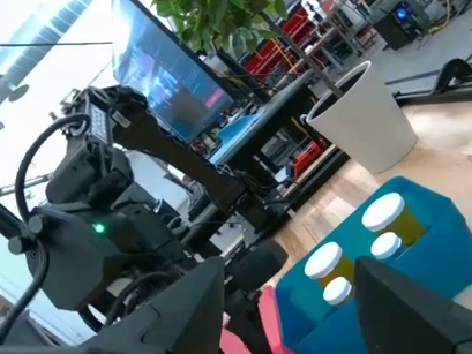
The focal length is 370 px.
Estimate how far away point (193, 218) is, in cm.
126.7
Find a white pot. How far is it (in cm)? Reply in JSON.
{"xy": [364, 125], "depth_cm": 56.2}
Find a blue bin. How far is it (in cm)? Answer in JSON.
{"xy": [443, 261], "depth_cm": 30.1}
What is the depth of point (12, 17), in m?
3.723
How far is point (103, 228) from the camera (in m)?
0.274
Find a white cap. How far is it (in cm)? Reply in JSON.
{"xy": [383, 211], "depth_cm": 36.5}
